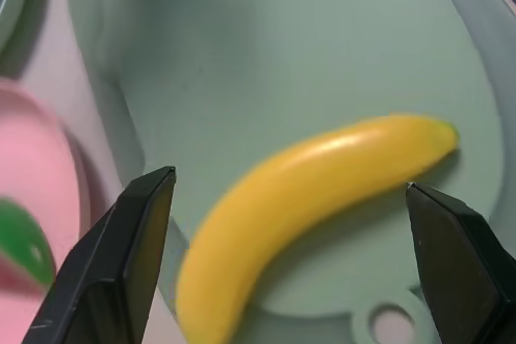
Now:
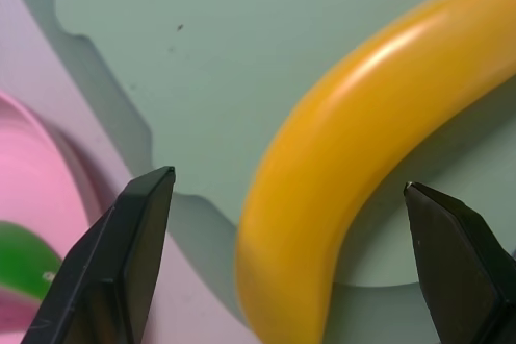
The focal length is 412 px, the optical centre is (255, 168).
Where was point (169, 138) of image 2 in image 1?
[157, 166]
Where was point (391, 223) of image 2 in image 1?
[298, 269]
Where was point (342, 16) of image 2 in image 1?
[300, 113]
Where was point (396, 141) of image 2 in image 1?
[307, 211]
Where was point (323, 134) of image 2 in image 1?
[259, 194]
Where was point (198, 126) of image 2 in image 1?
[180, 164]
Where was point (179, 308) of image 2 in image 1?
hidden
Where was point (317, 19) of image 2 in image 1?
[283, 111]
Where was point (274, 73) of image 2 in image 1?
[244, 140]
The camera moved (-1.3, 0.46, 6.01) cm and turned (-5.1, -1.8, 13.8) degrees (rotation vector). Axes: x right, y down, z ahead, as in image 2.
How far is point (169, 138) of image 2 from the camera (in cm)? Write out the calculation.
Same point in image 1: (157, 166)
Lens distortion: small
Without the rotation = (157, 166) rotated by (5.1, 1.8, -13.8) degrees = (168, 152)
Shift in y = 152 - 138 = 14 px
Pixels from centre = 152 - 168 = -16 px
Depth = (focal length * move down - pixels from centre * move ahead) / shift = (412 * 0.46 - (-16) * 6.01) / 14 = (189.52 - (-96.16)) / 14 = 285.68 / 14 = 20.4 cm
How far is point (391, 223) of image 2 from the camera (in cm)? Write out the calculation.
Same point in image 1: (298, 269)
Lens distortion: small
Without the rotation = (298, 269) rotated by (5.1, 1.8, -13.8) degrees = (328, 217)
Shift in x = 328 - 391 = -63 px
Pixels from centre = 328 - 255 = 73 px
Depth = (focal length * move right - pixels from centre * move ahead) / shift = (412 * (-1.3) - 73 * 6.01) / (-63) = (-535.6 - 438.73) / (-63) = -974.33 / (-63) = 15.5 cm
